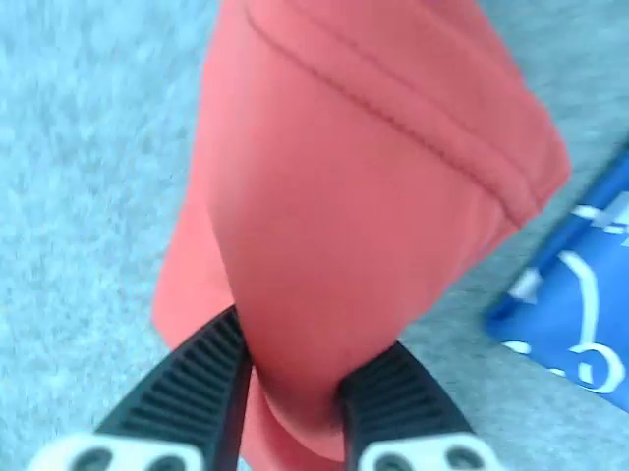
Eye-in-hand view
Query: The point at (x=575, y=25): how much farther than the point at (x=219, y=426)? Give it in mm. Format: JSON
Result: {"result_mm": 108}
Query: the depth at the point at (x=546, y=45)? Give it in mm. Format: JSON
Result: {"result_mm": 196}
Query: Check which of the point at (x=394, y=425) and the point at (x=610, y=208) is farther from the camera. Format: JSON
Result: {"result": "point at (x=610, y=208)"}
Query: Find the distance between the point at (x=394, y=425) and the point at (x=559, y=212). Give it in mm. Format: JSON
Result: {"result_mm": 170}
Query: If I'm looking through this camera, how far away is the point at (x=54, y=225)? Give it in mm. Format: JSON
Result: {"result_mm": 231}
Query: distance camera the point at (x=559, y=212)
Give it in mm. Format: JSON
Result: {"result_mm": 214}
